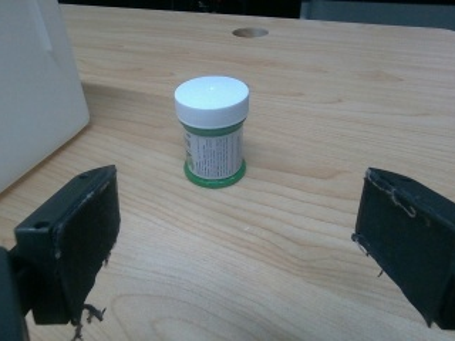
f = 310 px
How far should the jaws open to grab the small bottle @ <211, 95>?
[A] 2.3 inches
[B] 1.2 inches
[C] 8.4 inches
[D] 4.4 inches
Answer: B
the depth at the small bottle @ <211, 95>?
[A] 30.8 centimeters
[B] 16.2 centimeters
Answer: B
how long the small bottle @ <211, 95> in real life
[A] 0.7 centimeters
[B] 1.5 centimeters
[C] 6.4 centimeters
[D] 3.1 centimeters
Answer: C
